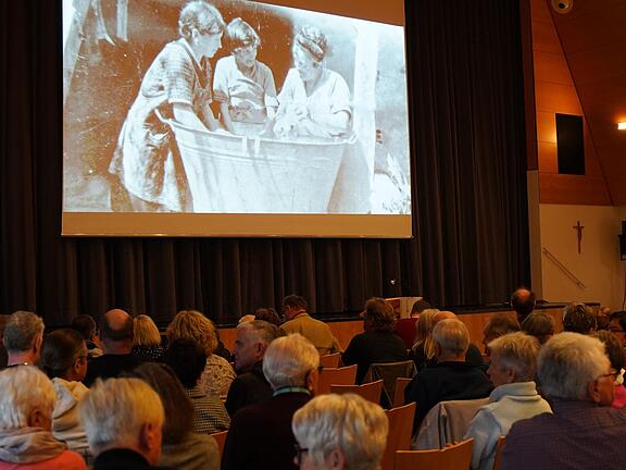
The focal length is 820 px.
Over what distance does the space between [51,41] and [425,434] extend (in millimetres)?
6781

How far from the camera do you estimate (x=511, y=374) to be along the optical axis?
345 cm

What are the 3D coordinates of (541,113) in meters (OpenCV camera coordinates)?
(3.62, -1.92, 12.90)

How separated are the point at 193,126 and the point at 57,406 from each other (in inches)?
244

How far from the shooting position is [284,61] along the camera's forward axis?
9845 mm

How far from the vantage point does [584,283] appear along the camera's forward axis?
13.3m

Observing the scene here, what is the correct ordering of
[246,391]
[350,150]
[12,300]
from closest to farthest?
[246,391] < [12,300] < [350,150]

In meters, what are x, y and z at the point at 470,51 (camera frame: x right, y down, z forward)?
(2.40, -2.79, 12.43)

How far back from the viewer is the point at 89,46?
8616 millimetres

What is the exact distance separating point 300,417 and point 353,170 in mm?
8370

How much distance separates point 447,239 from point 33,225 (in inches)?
235

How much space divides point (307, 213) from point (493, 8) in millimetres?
5247

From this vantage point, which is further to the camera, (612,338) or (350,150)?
(350,150)

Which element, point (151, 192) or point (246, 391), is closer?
point (246, 391)

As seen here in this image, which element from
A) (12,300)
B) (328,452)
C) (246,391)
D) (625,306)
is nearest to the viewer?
(328,452)

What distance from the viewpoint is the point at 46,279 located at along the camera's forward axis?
876 centimetres

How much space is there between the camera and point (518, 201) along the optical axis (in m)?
12.9

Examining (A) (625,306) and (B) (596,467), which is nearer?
(B) (596,467)

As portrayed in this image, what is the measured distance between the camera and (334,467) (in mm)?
2023

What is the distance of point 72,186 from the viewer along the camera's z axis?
852 cm

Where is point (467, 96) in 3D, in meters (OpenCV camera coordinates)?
(2.34, -2.09, 12.29)

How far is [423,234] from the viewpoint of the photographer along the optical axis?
11715 millimetres

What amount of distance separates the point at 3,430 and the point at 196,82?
7.08 m
